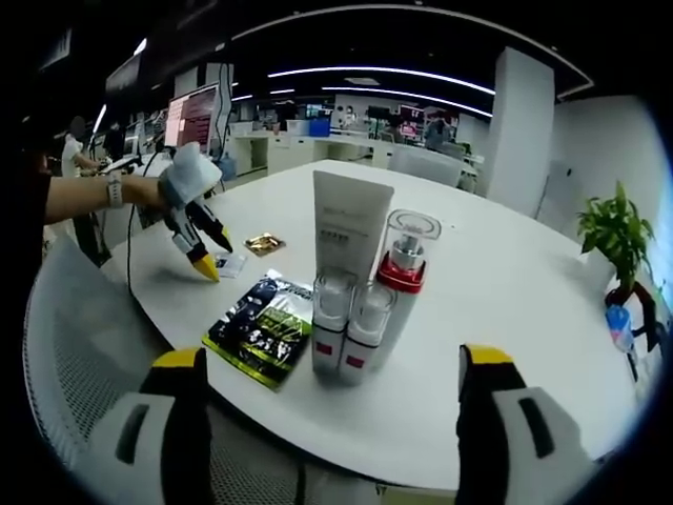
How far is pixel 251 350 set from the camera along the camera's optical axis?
220 mm

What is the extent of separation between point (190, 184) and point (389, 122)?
5.18 metres

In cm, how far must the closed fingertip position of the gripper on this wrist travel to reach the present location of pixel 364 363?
5.9

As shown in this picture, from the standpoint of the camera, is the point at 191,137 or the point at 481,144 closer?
the point at 191,137

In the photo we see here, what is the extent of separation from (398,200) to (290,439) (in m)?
0.68

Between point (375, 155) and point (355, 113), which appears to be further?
point (355, 113)

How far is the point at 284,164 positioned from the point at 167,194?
9.484 feet

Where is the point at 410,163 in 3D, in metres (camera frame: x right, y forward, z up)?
(0.454, 1.187, 0.526)

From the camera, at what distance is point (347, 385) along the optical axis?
19.8cm

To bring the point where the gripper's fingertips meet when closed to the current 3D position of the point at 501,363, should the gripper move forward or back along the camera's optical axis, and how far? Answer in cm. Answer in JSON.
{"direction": "back", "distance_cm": 6.0}

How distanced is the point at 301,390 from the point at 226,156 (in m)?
3.61

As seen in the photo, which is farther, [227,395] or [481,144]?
[481,144]

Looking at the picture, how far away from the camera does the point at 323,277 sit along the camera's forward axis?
16.2 cm

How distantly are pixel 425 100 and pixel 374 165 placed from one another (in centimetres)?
334.5

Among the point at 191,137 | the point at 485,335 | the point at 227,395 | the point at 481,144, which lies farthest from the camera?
the point at 481,144

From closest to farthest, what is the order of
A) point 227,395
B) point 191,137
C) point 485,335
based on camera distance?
point 227,395 → point 485,335 → point 191,137

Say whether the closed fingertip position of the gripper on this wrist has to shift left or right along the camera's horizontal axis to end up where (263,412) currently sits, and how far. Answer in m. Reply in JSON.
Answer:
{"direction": "left", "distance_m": 0.079}

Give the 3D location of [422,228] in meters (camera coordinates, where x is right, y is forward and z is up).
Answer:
(0.059, 0.141, 0.016)

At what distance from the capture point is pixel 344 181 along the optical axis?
14.7cm

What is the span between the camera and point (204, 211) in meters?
0.32

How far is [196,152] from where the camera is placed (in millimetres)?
227

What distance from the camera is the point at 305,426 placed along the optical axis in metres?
0.16

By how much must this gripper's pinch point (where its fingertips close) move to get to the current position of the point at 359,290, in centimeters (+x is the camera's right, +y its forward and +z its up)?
(0.7, 2.8, 2.8)

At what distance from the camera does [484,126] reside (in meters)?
3.56

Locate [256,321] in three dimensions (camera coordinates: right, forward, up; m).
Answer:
(-0.098, 0.256, -0.087)

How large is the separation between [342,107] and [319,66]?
134.9 cm

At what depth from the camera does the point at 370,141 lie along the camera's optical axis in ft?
8.31
